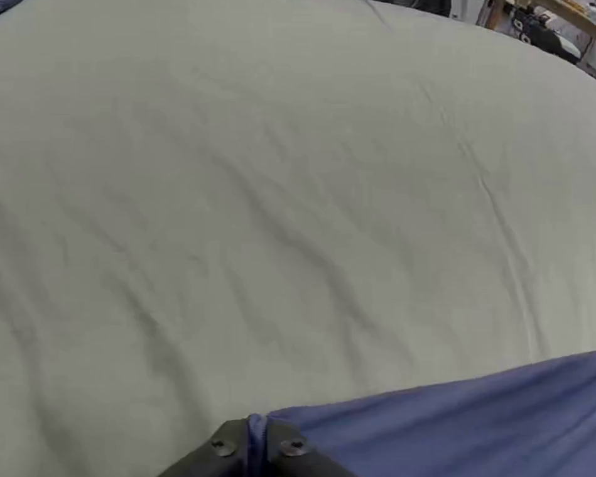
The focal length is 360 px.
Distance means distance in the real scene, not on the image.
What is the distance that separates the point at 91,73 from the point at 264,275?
0.295m

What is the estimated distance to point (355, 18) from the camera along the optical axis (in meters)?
0.550

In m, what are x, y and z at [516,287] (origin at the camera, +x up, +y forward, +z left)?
(-0.032, 0.226, -0.157)

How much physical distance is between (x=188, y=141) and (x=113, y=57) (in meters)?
0.197

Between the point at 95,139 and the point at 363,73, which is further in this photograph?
the point at 363,73

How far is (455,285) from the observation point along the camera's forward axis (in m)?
0.216

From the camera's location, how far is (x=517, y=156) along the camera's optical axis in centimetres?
34.0

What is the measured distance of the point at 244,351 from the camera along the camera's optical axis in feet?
0.540

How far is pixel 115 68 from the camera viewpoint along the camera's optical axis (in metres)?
0.314

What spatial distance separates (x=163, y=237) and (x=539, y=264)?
27.4 centimetres

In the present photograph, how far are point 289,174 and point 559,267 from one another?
232mm

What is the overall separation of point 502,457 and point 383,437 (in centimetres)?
7.6

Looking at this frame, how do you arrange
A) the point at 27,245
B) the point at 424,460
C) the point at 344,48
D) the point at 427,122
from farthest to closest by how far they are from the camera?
the point at 344,48 → the point at 427,122 → the point at 27,245 → the point at 424,460

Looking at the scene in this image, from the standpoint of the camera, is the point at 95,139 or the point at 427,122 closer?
the point at 95,139

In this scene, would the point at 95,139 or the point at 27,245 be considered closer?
the point at 27,245

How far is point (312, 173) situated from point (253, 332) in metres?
0.129

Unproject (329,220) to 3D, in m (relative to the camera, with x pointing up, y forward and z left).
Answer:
(0.011, 0.228, -0.020)

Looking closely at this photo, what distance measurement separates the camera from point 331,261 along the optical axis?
20.8 centimetres

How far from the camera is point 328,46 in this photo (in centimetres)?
42.5

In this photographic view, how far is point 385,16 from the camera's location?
60.4 cm

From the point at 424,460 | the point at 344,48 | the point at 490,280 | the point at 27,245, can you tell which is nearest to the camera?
the point at 424,460

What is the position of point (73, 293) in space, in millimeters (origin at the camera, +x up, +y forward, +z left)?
(-28, 161, 117)

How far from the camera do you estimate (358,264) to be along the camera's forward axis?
211 mm
